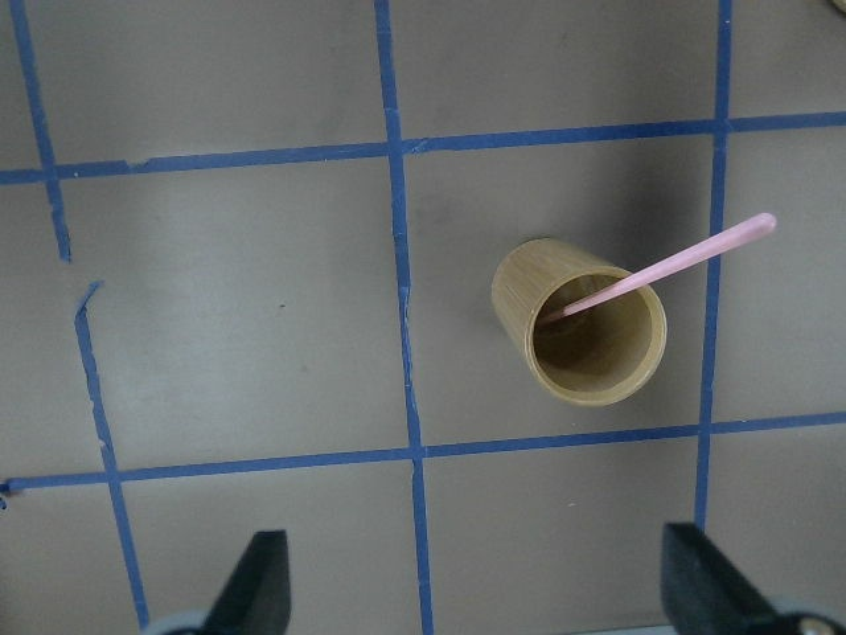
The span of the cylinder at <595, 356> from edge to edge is 8 cm.
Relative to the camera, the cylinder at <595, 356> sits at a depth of 41 cm.
